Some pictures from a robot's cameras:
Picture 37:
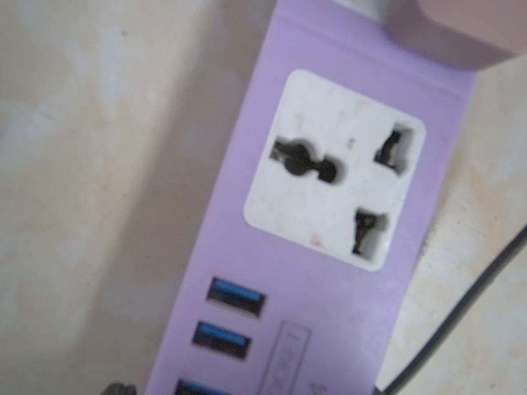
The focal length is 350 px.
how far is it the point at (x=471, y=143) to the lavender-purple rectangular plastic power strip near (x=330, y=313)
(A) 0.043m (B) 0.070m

(B)

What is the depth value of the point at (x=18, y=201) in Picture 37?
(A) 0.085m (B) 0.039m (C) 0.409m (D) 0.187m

(A)

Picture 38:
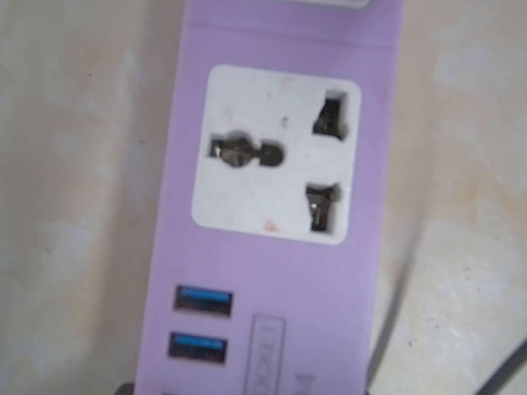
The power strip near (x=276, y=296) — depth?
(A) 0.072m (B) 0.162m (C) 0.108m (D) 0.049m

(A)

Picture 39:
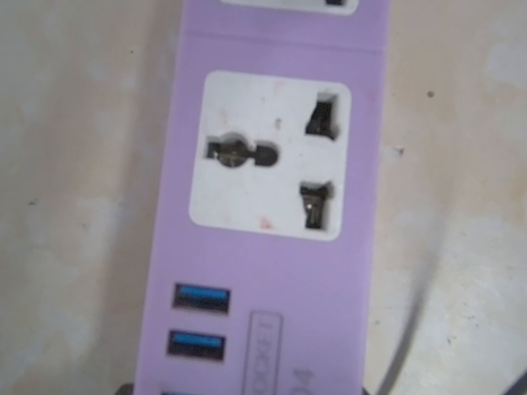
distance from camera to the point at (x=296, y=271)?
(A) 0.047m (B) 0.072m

(B)

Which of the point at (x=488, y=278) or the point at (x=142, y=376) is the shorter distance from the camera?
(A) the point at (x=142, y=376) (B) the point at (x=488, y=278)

(A)

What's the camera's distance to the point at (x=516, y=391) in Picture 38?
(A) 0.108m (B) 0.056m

(A)

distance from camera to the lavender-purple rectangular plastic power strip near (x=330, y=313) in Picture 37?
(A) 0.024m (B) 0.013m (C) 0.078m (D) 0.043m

(C)

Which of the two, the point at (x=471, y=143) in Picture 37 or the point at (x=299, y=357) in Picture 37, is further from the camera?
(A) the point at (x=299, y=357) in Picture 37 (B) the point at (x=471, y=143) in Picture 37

(B)

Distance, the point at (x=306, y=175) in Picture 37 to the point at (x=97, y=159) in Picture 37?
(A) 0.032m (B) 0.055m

(B)

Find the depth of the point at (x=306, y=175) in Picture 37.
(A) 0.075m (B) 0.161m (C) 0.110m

(A)

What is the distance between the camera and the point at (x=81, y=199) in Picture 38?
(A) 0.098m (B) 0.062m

(A)

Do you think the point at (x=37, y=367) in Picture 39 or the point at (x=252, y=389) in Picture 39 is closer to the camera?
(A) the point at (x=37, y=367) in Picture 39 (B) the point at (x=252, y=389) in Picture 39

(B)

